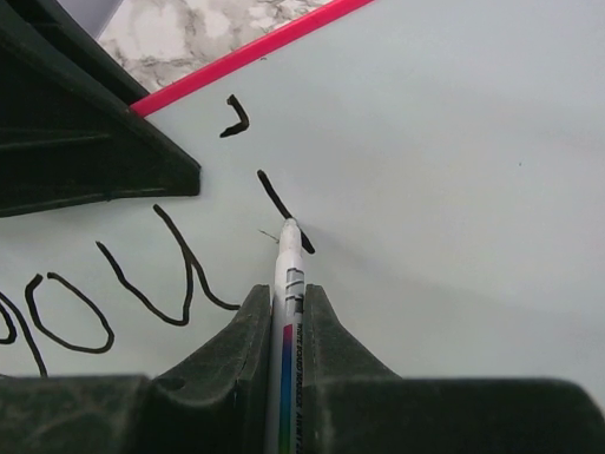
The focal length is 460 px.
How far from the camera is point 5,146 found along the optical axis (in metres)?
0.148

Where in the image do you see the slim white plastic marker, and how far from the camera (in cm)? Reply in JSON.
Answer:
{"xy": [290, 272], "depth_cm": 15.1}

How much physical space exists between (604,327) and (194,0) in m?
0.541

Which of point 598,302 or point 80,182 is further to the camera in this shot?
point 598,302

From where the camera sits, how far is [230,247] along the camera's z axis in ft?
0.631

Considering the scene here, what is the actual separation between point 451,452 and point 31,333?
8.82 inches

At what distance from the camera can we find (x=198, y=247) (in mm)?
192

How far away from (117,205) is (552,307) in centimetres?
19.7

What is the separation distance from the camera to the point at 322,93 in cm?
16.5

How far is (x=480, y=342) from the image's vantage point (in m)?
0.219

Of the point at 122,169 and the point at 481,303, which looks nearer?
the point at 122,169

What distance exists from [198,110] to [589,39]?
0.139 metres

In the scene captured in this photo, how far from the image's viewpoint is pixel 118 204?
0.183m

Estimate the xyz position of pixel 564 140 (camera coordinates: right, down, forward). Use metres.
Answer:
(0.101, -0.033, 0.176)

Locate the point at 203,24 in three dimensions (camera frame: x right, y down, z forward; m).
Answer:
(-0.114, -0.234, 0.539)

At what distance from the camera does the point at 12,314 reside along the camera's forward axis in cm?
20.5

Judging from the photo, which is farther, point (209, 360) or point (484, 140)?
point (484, 140)

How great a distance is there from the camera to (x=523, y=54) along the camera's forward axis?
16.1 cm
